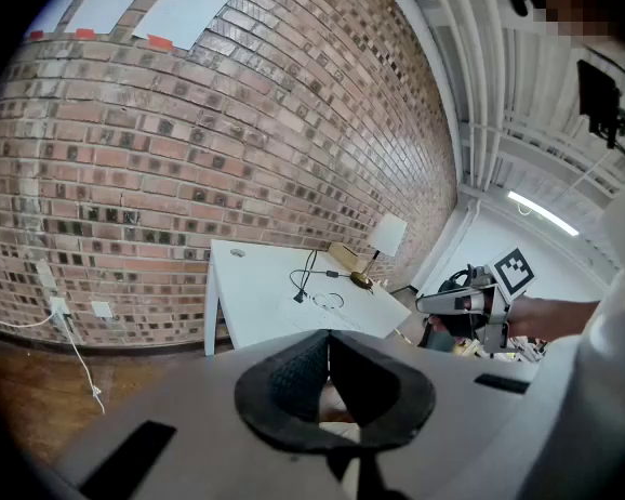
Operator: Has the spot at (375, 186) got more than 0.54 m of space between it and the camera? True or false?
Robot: True
